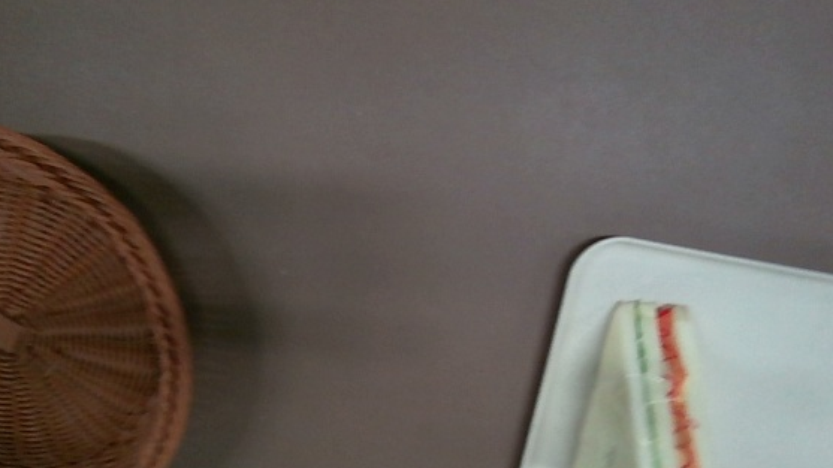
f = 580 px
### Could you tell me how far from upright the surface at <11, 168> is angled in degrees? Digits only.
40

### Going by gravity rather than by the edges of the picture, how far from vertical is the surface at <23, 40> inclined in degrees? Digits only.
90

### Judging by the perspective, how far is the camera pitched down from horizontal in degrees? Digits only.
83

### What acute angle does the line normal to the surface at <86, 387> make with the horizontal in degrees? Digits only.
87

